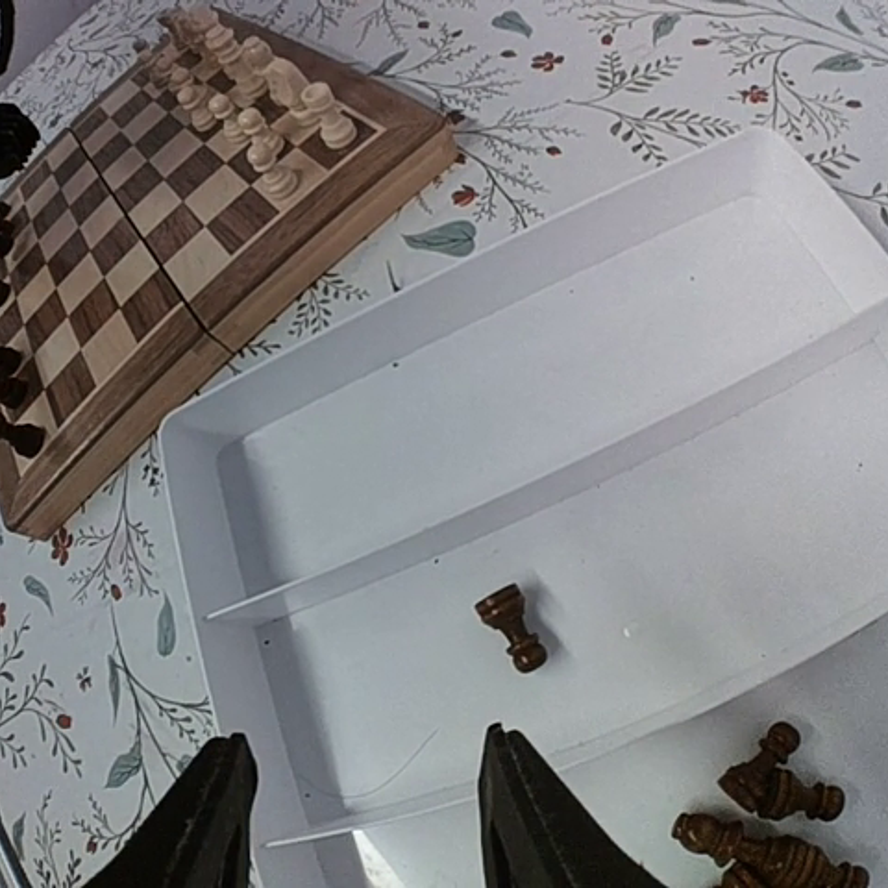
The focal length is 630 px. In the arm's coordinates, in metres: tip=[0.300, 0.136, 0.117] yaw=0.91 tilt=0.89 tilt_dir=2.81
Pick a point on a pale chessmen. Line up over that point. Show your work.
Pale chessmen: at (337, 128)
Spot straight below the gripper: (490, 717)
Error right in the image ~ -0.036 m
Error up in the image ~ 0.244 m
Image right, in the arm's axes = (cos(yaw), sin(yaw)) = (cos(0.91), sin(0.91)) = (0.614, 0.790)
Image up, in the arm's axes = (-sin(yaw), cos(yaw)) = (-0.790, 0.614)
Move = error right * image right + error up * image up = -0.036 * (0.614, 0.790) + 0.244 * (-0.790, 0.614) = (-0.215, 0.121) m
Goal = tip + move = (0.300, 0.136) + (-0.215, 0.121) = (0.085, 0.257) m
Length of the move = sqrt((-0.215)**2 + 0.121**2) = 0.247 m
Lined up before the move (within 0.02 m)? 0.247 >= 0.02, so no
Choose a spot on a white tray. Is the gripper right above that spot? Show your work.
White tray: at (592, 463)
Spot straight below the gripper: (490, 717)
Error right in the image ~ 0.041 m
Error up in the image ~ 0.078 m
Image right, in the arm's axes = (cos(yaw), sin(yaw)) = (cos(0.91), sin(0.91)) = (0.614, 0.790)
Image up, in the arm's axes = (-sin(yaw), cos(yaw)) = (-0.790, 0.614)
Move = error right * image right + error up * image up = 0.041 * (0.614, 0.790) + 0.078 * (-0.790, 0.614) = (-0.036, 0.080) m
Goal = tip + move = (0.300, 0.136) + (-0.036, 0.080) = (0.264, 0.216) m
Length of the move = sqrt((-0.036)**2 + 0.080**2) = 0.088 m
Lined up (within 0.02 m)? 0.088 >= 0.02, so no
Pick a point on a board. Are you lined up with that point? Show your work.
Board: at (156, 258)
Spot straight below the gripper: (490, 717)
Error right in the image ~ -0.140 m
Error up in the image ~ 0.211 m
Image right, in the arm's axes = (cos(yaw), sin(yaw)) = (cos(0.91), sin(0.91)) = (0.614, 0.790)
Image up, in the arm's axes = (-sin(yaw), cos(yaw)) = (-0.790, 0.614)
Move = error right * image right + error up * image up = -0.140 * (0.614, 0.790) + 0.211 * (-0.790, 0.614) = (-0.253, 0.019) m
Goal = tip + move = (0.300, 0.136) + (-0.253, 0.019) = (0.047, 0.155) m
Length of the move = sqrt((-0.253)**2 + 0.019**2) = 0.254 m
Lined up (within 0.02 m)? 0.254 >= 0.02, so no
